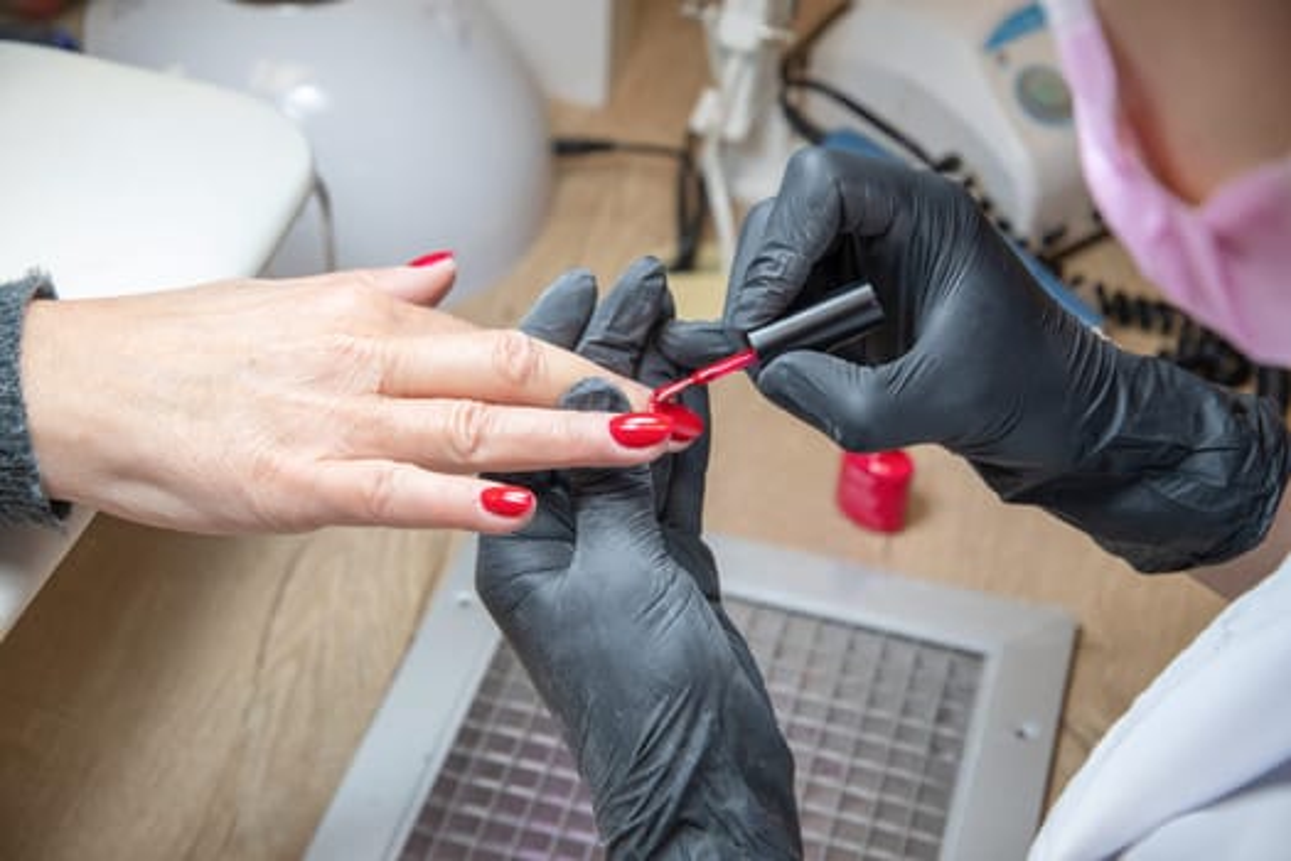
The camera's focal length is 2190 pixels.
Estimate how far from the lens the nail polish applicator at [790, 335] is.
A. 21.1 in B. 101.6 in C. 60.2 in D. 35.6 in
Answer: A
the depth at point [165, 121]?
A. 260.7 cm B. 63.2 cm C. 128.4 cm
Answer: B
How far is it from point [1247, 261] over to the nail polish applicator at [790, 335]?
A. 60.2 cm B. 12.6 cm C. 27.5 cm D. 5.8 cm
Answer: B
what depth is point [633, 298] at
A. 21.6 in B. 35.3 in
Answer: A
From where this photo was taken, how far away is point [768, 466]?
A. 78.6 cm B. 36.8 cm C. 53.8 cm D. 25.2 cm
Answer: A
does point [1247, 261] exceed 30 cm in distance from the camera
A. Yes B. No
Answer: A
